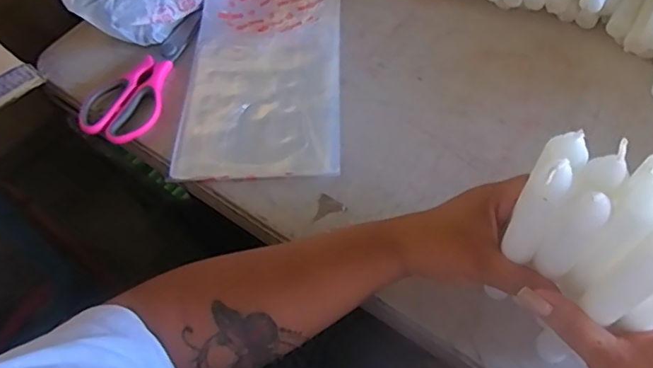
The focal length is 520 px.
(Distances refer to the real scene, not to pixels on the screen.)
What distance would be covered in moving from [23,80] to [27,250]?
1.605 ft

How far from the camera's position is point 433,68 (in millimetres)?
535

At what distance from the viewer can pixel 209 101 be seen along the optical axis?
537 millimetres

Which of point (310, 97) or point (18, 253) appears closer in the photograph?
point (310, 97)

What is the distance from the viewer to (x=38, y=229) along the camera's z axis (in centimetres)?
103.9

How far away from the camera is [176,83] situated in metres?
0.556

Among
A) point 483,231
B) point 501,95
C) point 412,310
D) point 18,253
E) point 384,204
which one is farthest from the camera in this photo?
point 18,253

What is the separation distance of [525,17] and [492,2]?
0.136 ft

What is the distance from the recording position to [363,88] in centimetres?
52.6

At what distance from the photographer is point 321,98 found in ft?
1.714

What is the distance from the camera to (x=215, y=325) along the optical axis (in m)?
0.372

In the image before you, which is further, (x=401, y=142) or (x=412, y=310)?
(x=401, y=142)

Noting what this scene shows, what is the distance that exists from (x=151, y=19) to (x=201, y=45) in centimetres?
5.6

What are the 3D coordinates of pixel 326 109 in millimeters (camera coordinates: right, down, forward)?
(2, -76, 515)

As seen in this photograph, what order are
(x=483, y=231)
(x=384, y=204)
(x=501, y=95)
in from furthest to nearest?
1. (x=501, y=95)
2. (x=384, y=204)
3. (x=483, y=231)

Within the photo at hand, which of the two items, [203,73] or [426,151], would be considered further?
[203,73]

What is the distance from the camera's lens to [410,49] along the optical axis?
55.2 cm

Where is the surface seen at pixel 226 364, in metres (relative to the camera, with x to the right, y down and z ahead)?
(-0.066, 0.121, 0.375)

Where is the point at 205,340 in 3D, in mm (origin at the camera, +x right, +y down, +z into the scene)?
(-80, 103, 370)

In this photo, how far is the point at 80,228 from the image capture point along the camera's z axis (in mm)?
1244

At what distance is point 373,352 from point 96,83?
41.7 centimetres

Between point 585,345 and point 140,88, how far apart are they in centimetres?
46.4
